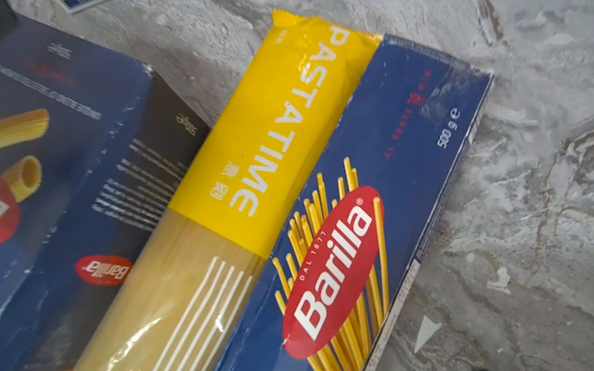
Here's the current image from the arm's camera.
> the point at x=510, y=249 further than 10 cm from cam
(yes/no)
Yes
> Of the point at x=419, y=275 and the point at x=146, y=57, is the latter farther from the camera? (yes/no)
Yes
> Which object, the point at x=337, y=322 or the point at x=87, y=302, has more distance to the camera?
The point at x=87, y=302
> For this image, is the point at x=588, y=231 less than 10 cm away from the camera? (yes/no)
No
